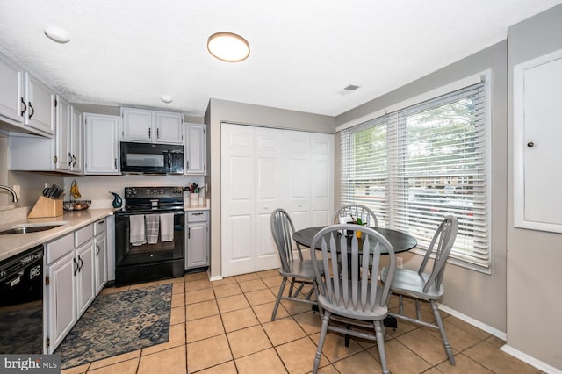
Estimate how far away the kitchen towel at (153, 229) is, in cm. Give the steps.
Opposite edges: (152, 214), (153, 244)
True size ~ 39.2 cm
Size in pixels = sqrt((153 - 152)**2 + (244 - 214)**2) = 30 px
Focal length ~ 230 px
Distance from the camera = focal length * true size / size in pixels = 230 * 39.2 / 30 = 300.5 cm
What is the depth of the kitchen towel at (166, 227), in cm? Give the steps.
Opposite edges: (167, 213), (166, 241)
True size ~ 37.8 cm
Size in pixels = sqrt((167 - 166)**2 + (241 - 213)**2) = 28 px
Distance from the camera = focal length * true size / size in pixels = 230 * 37.8 / 28 = 310.5 cm
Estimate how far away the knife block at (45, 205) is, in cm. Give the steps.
Opposite edges: (28, 214), (63, 212)
True size ~ 37.9 cm
Size in pixels = sqrt((63 - 28)**2 + (214 - 212)**2) = 35 px
Distance from the camera = focal length * true size / size in pixels = 230 * 37.9 / 35 = 249.1 cm
